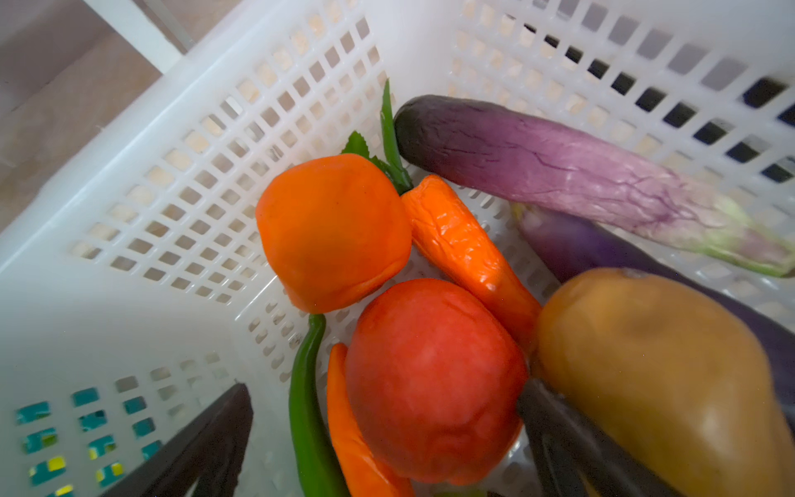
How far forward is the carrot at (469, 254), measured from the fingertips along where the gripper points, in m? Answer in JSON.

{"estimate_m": 0.057}

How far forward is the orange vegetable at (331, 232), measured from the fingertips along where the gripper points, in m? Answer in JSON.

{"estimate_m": 0.040}

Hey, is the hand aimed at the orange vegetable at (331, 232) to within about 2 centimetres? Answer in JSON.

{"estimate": false}

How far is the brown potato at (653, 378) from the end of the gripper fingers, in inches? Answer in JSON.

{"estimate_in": 3.0}

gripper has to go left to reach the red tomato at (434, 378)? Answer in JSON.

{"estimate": false}

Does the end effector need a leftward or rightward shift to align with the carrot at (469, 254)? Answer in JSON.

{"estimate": "right"}

